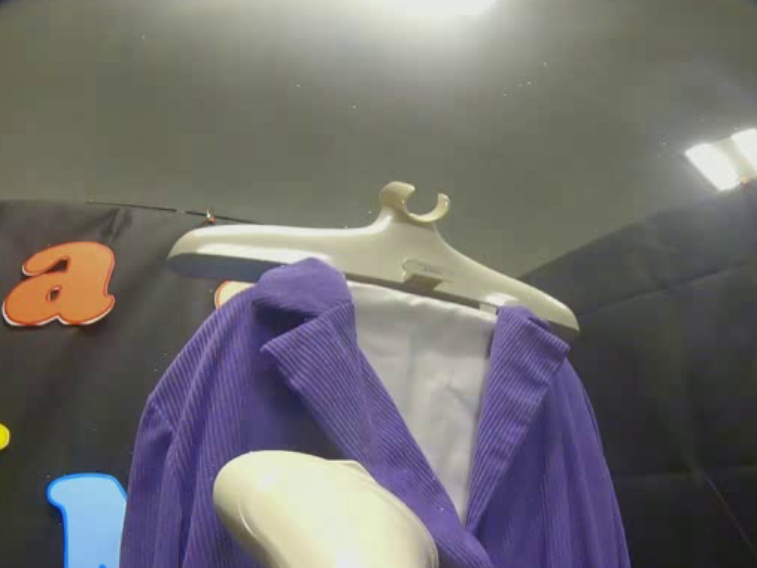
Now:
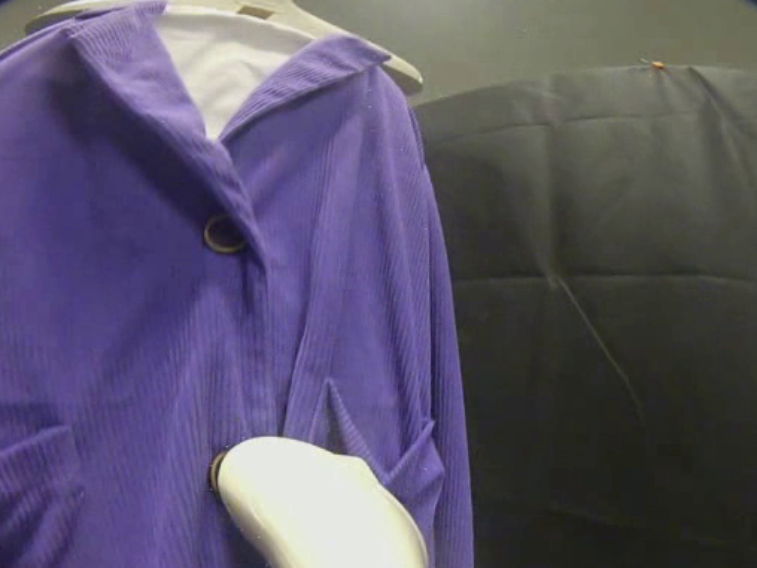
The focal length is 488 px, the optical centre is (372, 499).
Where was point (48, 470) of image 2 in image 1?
out of view
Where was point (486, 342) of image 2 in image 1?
[646, 534]
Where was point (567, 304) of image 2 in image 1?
[712, 495]
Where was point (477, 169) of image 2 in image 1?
[613, 351]
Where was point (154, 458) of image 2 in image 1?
out of view
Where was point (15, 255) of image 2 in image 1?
out of view
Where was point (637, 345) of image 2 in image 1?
out of view
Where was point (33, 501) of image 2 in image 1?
out of view
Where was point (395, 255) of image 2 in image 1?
out of view
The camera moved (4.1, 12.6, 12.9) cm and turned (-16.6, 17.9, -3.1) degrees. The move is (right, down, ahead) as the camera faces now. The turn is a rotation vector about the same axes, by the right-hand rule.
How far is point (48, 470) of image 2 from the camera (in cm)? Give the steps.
Match in image 1: out of view, so can't triangulate
Depth ≈ 15.5 cm
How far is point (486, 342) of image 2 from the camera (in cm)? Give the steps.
Match in image 1: (646, 534)
Lens distortion: too large to triangulate
Depth ≈ 66.7 cm
